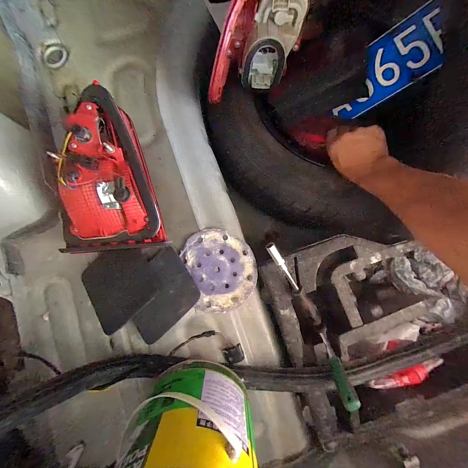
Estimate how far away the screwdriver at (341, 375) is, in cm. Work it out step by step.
Edges: (321, 328), (355, 411)
Physical size across the line of sight ≈ 13.9 cm
Apparent size = sqrt((355 - 321)^2 + (411 - 328)^2) = 90 px
Focal length ≈ 220 px
Distance = focal length * physical size / apparent size = 220 * 13.9 / 90 = 34.0 cm
